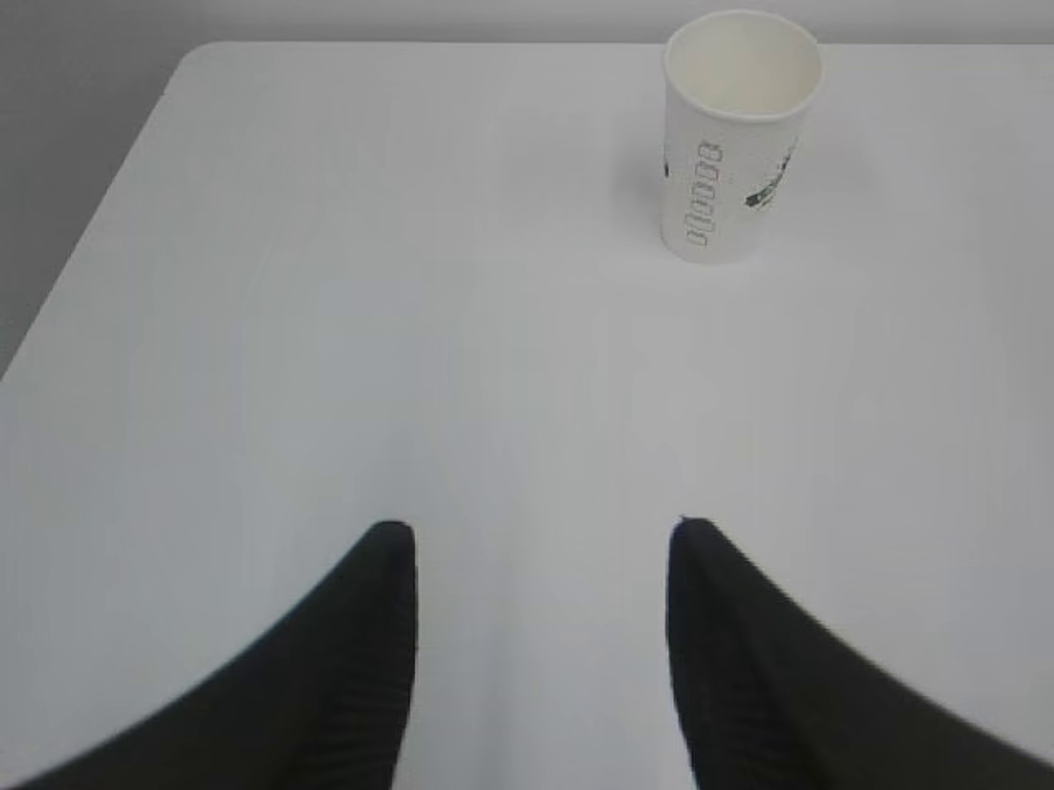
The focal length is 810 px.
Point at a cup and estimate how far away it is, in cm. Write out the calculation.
Location: (736, 130)
Endpoints: (665, 135), (798, 137)
Apparent size = √((798 - 665)² + (137 - 135)²) = 133 px
Physical size ≈ 6.7 cm
Distance from the camera = focal length · physical size / apparent size = 810 · 6.7 / 133 = 40.8 cm
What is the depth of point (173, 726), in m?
0.070
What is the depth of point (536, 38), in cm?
65.7
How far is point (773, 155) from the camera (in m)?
0.412
